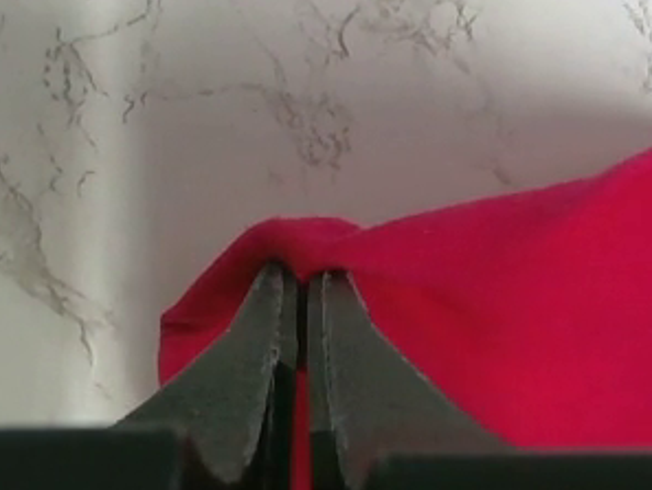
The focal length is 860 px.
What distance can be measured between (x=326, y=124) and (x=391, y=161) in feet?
0.07

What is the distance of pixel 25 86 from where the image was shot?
0.21 meters

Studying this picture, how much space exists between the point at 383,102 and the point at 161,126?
0.06 meters

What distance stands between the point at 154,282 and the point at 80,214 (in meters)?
0.03

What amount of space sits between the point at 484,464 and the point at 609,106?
23.2 cm

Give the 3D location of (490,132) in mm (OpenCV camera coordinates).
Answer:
(46, -32, 241)

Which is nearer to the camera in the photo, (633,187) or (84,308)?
(84,308)

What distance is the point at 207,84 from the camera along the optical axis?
222 mm

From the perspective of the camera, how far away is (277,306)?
0.387ft

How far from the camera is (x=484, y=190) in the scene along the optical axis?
0.24 metres

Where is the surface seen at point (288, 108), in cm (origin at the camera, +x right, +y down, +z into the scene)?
(-1.0, -3.7, 22.8)

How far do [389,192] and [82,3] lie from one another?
3.74 inches

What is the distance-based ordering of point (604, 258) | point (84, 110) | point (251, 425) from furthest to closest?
point (604, 258) > point (84, 110) > point (251, 425)

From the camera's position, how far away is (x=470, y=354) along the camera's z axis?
9.87 inches

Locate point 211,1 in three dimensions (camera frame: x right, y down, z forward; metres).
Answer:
(-0.030, -0.064, 0.219)

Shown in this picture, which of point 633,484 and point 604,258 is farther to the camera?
point 604,258

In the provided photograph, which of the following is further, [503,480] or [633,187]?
[633,187]

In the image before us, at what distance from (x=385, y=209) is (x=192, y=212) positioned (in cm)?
5.3

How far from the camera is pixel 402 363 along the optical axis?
9.9 cm

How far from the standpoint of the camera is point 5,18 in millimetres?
209

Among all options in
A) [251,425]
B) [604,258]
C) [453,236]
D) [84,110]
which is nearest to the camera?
[251,425]

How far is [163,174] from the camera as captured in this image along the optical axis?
223 mm

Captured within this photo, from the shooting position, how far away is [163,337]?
226 millimetres
